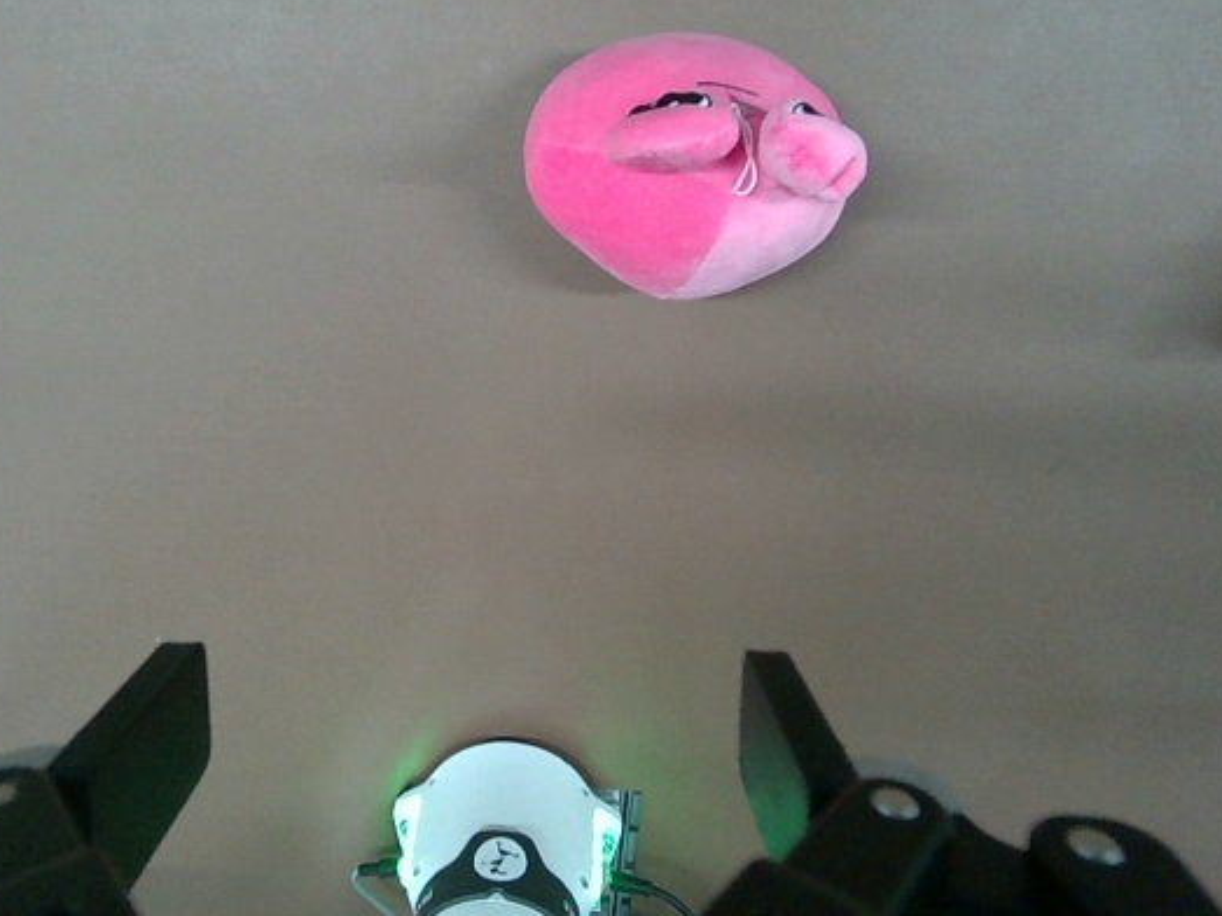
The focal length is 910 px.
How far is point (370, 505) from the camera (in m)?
0.66
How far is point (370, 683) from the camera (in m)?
0.70
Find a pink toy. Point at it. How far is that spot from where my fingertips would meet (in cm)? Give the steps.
Where the fingertips would meet: pixel (475, 707), depth ≈ 16.4 cm
Pink toy: pixel (690, 157), depth ≈ 40.7 cm
Ahead = object depth − fingertip depth = 40.7 − 16.4 = 24.3 cm
Right of the fingertips ≈ 8.1 cm
Down from the fingertips ≈ -15.6 cm
Straight-line distance = √(ahead² + right² + down²) = √(24.3² + 8.1² + (-15.6)²) = 30.0 cm
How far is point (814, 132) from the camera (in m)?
0.40
